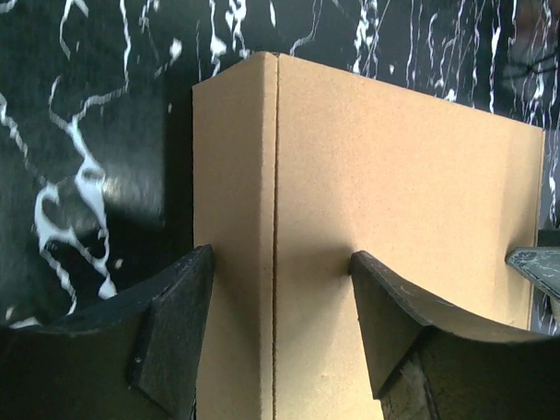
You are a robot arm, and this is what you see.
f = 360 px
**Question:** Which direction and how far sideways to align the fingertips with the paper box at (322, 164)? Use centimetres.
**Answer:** About 1.5 centimetres right, I think.

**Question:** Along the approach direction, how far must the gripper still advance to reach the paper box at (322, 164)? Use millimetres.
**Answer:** 19 millimetres or so.

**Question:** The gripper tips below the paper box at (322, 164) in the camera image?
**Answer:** Yes.

